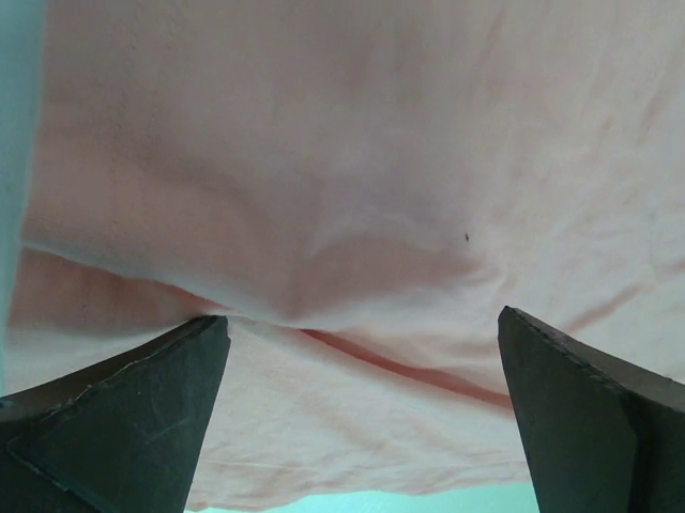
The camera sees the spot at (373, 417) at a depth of 0.20 metres.
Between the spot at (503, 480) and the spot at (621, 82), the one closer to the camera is the spot at (621, 82).
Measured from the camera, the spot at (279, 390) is 0.17 metres away.
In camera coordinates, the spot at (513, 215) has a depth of 0.15 metres.
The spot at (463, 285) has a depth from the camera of 0.17 metres.
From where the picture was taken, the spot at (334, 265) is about 0.15 metres away.
